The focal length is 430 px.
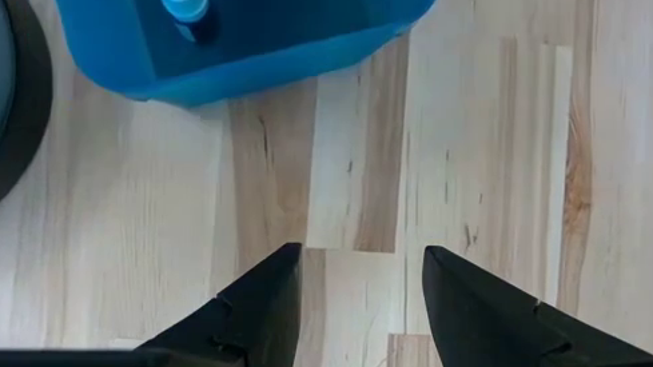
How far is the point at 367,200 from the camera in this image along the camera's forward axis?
8.41 inches

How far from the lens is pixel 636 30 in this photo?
229 millimetres

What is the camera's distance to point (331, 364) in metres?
0.208

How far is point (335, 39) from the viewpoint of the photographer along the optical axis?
15.1cm

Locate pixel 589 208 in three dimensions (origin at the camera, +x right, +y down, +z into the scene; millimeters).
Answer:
(138, 13, 223)

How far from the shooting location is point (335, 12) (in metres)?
0.216

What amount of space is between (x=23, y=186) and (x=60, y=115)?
37 mm

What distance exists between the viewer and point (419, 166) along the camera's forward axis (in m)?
0.217

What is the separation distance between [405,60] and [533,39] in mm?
70

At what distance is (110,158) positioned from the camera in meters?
0.205

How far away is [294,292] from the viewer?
87 mm

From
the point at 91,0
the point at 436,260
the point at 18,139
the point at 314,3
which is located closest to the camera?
the point at 436,260

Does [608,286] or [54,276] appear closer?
[54,276]

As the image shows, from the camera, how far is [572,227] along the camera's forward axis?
0.222 m

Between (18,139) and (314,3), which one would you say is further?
(314,3)

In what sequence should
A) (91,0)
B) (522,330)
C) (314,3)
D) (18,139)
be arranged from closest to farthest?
(522,330) → (91,0) → (18,139) → (314,3)

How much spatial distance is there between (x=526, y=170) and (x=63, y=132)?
0.228 metres

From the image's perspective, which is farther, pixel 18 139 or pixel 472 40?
pixel 472 40

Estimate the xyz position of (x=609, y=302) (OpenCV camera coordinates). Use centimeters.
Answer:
(14.9, 6.2, 22.2)

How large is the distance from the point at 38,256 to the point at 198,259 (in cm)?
7.3

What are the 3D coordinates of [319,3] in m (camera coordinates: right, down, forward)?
(-0.003, -0.089, 0.215)

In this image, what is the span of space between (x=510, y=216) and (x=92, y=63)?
19.6 cm

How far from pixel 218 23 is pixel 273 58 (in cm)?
7.5
